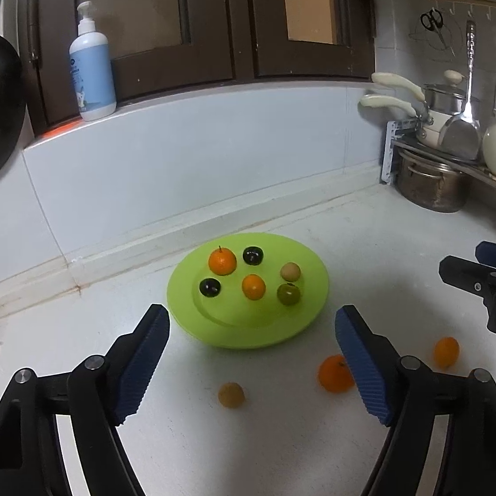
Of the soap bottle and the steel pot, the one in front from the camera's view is the soap bottle.
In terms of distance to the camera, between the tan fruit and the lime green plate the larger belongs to the lime green plate.
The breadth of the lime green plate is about 21.4 cm.
